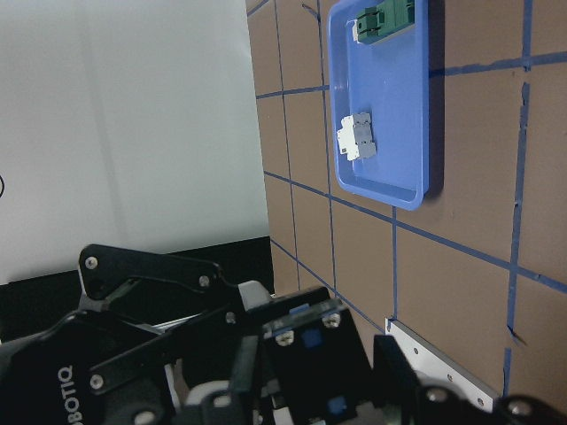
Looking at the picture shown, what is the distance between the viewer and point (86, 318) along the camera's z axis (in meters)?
0.180

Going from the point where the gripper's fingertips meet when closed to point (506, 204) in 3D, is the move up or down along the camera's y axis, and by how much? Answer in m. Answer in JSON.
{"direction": "up", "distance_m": 0.067}

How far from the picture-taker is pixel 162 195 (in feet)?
7.334

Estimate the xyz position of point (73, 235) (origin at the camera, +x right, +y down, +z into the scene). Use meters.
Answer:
(-1.101, 0.121, 2.135)

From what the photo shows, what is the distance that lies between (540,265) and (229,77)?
2008 millimetres

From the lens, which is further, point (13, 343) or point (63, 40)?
point (63, 40)

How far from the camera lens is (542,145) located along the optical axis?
1.431 feet

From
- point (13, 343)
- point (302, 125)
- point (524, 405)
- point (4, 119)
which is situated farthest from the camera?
point (4, 119)

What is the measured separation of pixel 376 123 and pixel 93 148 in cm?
178.1

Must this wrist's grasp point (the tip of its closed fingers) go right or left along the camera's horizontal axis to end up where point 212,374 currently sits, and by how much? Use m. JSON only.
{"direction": "left", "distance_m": 0.045}

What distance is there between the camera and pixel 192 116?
86.56 inches

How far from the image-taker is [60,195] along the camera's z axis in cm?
207.6

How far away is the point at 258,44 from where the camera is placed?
118.7 cm

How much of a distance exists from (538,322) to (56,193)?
2.160 m

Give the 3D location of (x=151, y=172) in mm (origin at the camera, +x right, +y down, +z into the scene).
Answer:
(-709, -215, 2192)

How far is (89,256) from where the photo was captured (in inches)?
7.20

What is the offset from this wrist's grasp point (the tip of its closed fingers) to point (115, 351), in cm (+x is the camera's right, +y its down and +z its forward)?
(-8.5, 0.3, 1.8)

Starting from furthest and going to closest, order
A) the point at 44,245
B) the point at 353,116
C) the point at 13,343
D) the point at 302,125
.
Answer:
the point at 44,245, the point at 302,125, the point at 353,116, the point at 13,343

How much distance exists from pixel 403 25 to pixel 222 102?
1.773 m

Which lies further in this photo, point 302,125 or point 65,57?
point 65,57

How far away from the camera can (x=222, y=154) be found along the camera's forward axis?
2.290 metres

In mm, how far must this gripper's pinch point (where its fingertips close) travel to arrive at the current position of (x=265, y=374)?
28

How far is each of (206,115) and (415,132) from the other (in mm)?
1763

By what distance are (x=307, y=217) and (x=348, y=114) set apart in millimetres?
354

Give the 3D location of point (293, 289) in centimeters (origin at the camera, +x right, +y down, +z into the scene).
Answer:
(2.6, 24.2, 128.6)

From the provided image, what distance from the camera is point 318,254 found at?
105.6cm
